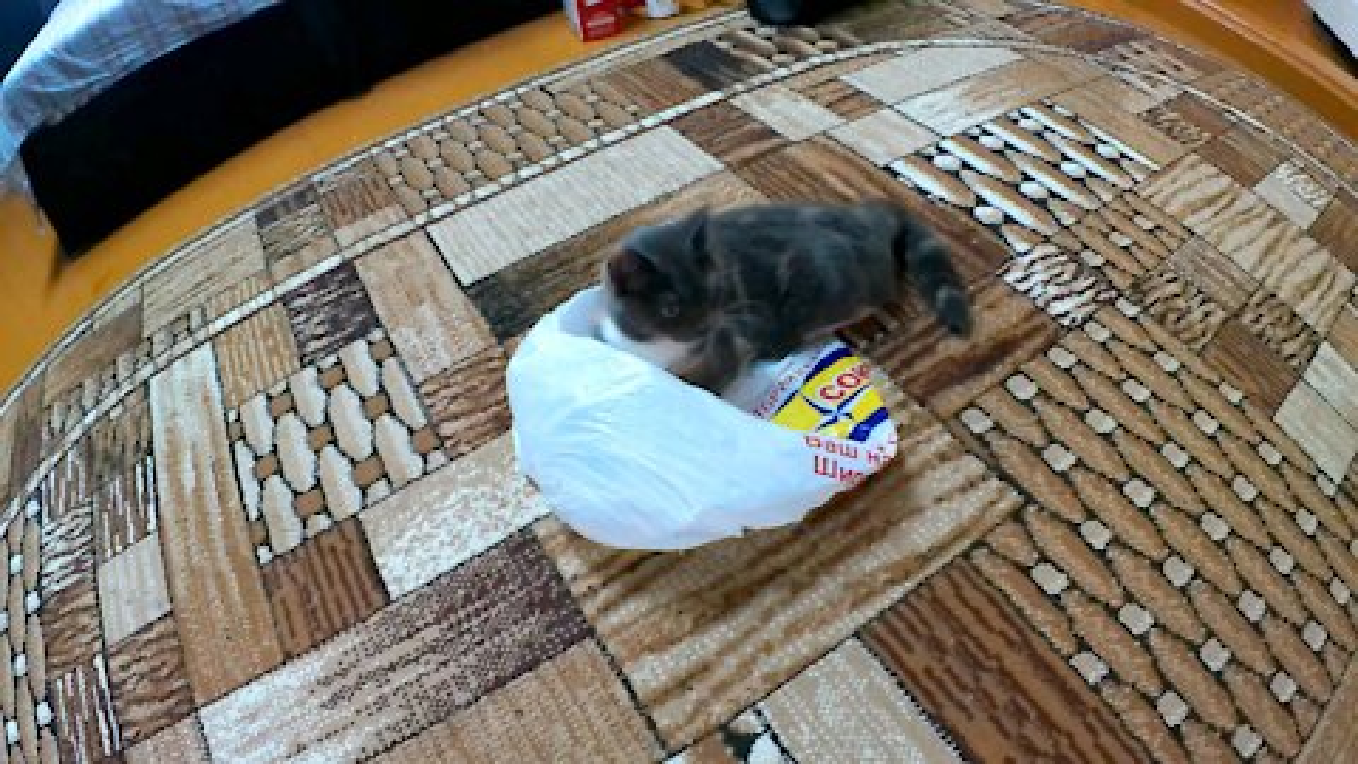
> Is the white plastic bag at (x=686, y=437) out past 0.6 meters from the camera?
yes
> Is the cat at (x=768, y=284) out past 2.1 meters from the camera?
no
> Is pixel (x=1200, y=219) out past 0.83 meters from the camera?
yes
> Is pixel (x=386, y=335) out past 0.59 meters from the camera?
yes
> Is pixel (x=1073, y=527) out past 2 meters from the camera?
no
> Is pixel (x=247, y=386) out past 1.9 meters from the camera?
no
